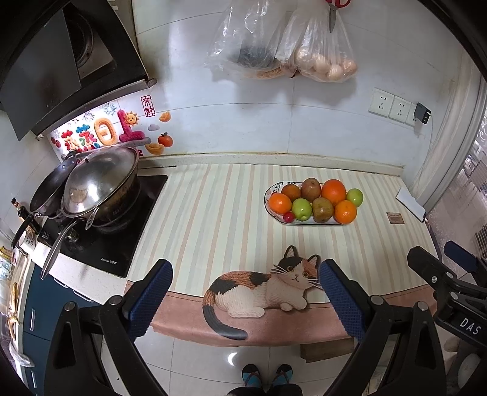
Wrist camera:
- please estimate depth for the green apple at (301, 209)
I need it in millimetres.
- Roughly 473 millimetres.
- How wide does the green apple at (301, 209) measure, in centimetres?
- Roughly 5.3 centimetres.
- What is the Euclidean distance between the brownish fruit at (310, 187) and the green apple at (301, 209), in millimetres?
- Roughly 78 millimetres.
